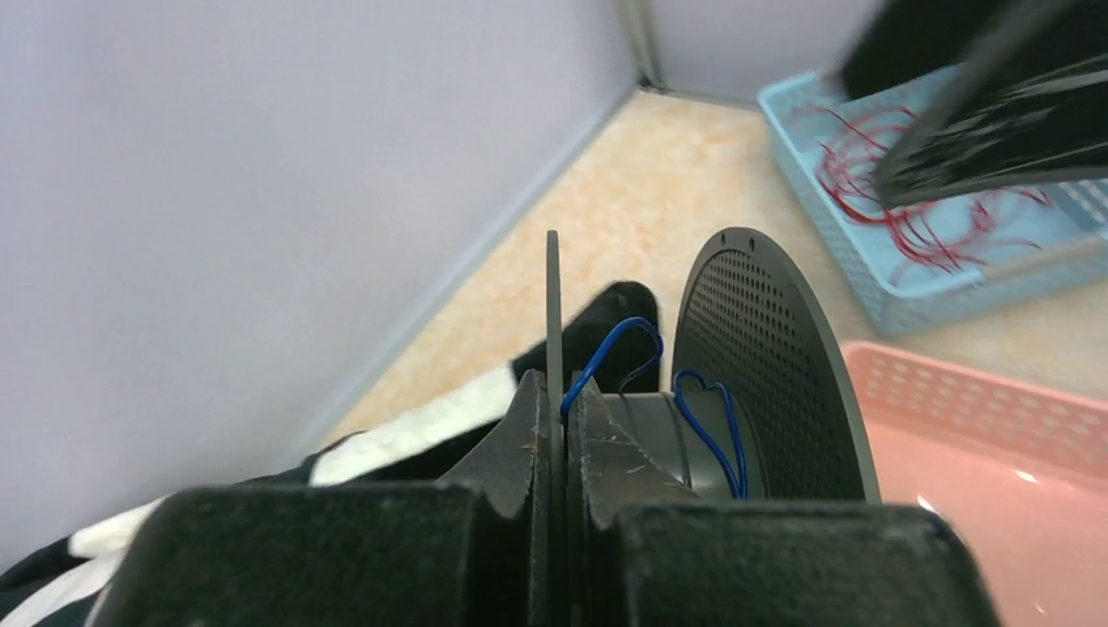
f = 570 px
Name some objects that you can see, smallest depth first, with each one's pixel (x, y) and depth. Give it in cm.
1. pink plastic bin: [1019, 469]; 40.2 cm
2. light blue plastic basket: [1072, 235]; 48.3 cm

